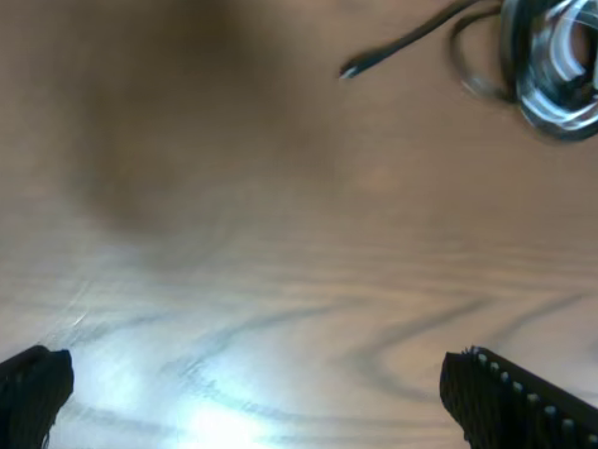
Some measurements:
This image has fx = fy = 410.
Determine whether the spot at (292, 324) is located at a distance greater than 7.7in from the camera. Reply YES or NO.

YES

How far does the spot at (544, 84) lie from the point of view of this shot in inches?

11.5in

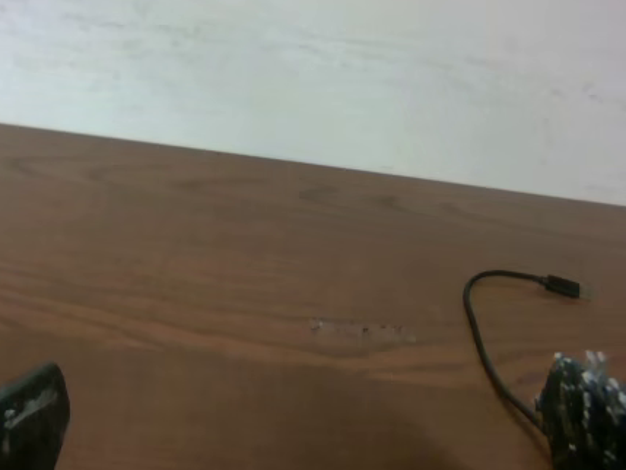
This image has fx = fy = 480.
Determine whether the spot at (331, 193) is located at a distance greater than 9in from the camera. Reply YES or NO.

YES

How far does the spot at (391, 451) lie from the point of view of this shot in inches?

10.8in

